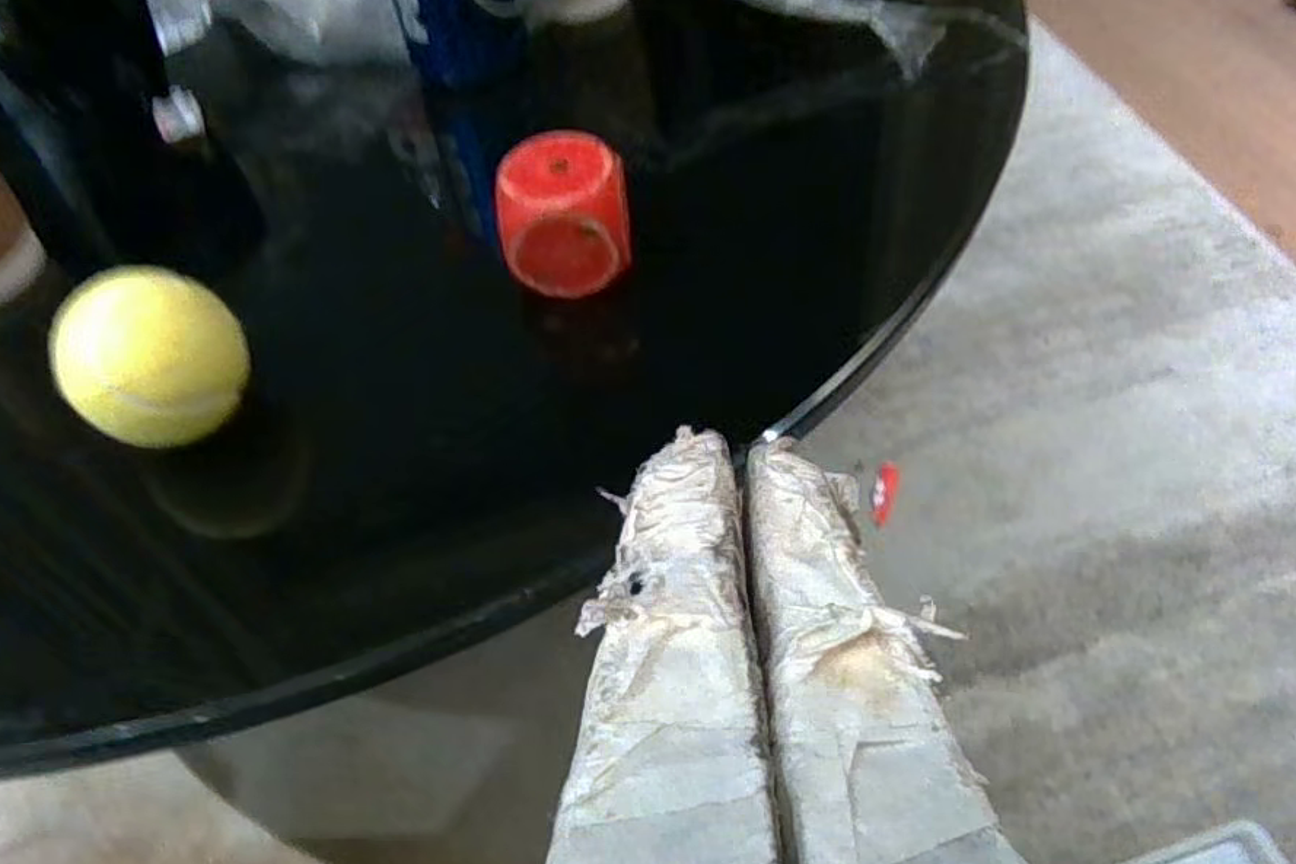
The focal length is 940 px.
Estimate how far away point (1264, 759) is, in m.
0.691
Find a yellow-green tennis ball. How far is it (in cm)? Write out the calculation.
Position in the image: (149, 353)
Endpoints: (109, 434), (187, 279)
Size in the image = √((187 − 109)² + (434 − 279)²) = 174 px
Actual size ≈ 6.4 cm
Depth = focal length × actual size / size in the image = 940 × 6.4 / 174 = 34.6 cm
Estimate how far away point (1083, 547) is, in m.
0.802
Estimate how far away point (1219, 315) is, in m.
0.936
